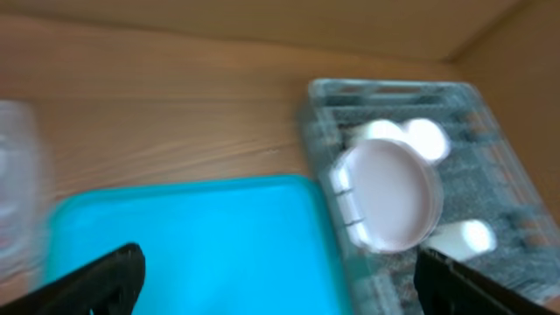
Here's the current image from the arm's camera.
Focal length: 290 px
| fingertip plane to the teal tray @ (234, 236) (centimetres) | 29 |
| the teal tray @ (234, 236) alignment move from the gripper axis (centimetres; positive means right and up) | [-8, -25] |
